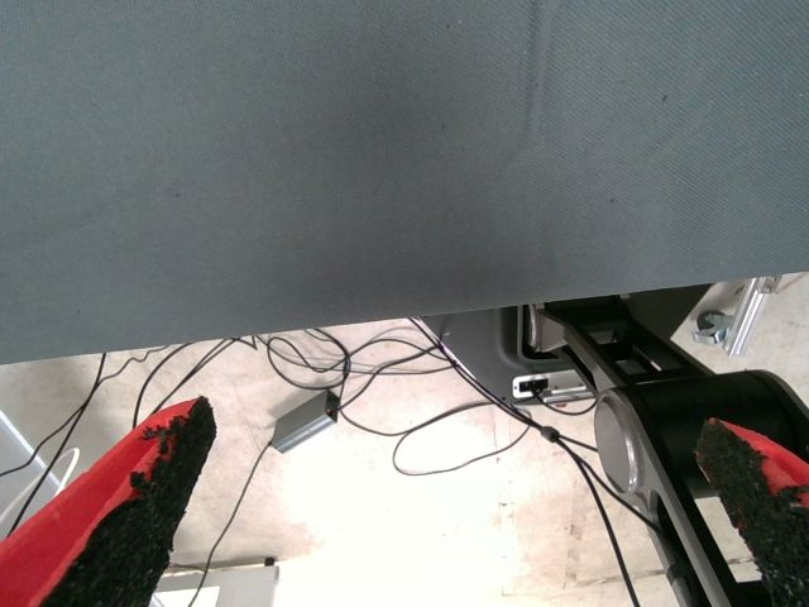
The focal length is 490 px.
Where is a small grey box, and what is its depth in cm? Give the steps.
Location: (316, 414)
Opposite edges: (272, 443), (338, 401)
Apparent span = √((338 − 272)² + (443 − 401)²) = 78 px
Physical span ≈ 22.1 cm
Distance from the camera = focal length × physical span / apparent span = 490 × 22.1 / 78 = 138.8 cm
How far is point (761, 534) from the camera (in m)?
0.08
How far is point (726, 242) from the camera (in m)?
0.20
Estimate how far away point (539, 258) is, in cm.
19.7
